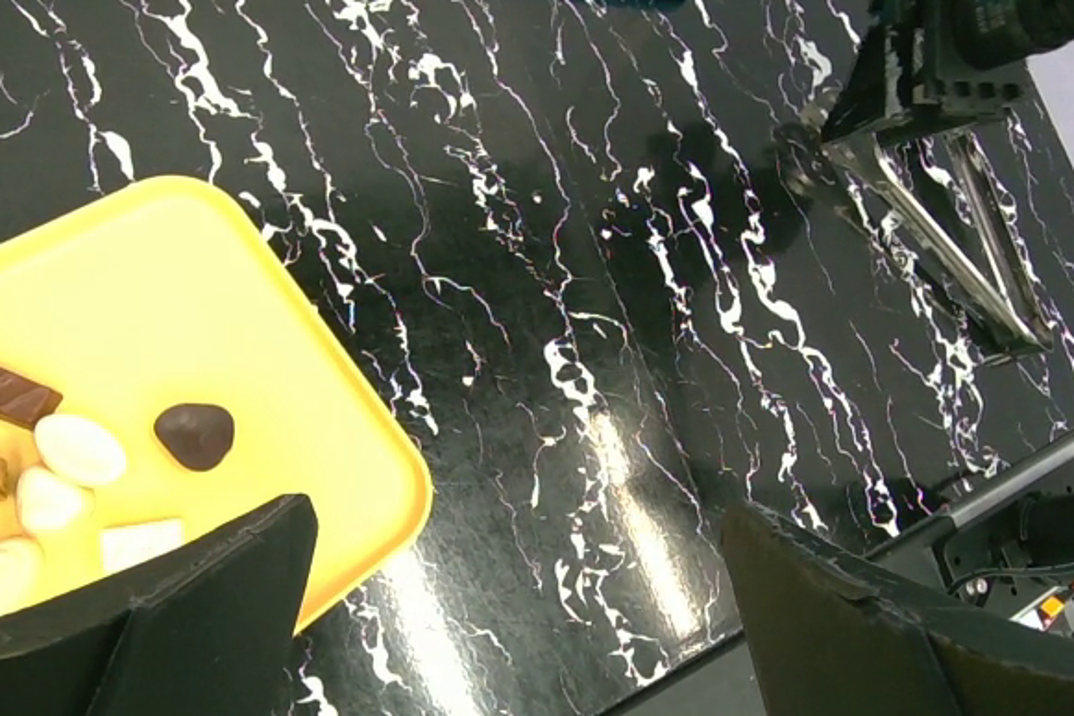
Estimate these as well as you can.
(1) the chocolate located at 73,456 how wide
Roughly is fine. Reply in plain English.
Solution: Something like 1 inch.
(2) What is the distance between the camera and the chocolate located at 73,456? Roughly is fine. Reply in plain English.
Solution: The camera is 12 inches from the chocolate located at 73,456.
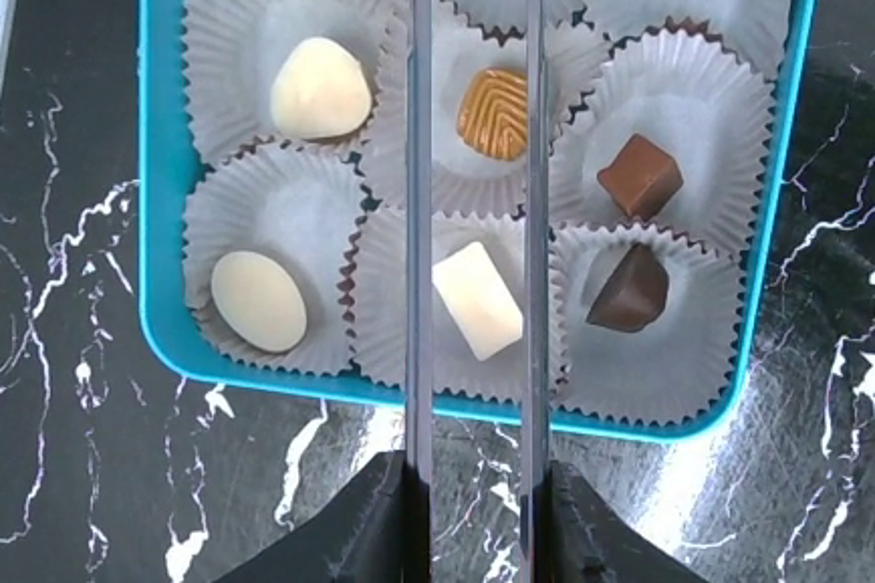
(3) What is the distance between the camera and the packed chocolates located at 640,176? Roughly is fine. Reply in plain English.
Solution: The camera is 9 inches from the packed chocolates located at 640,176.
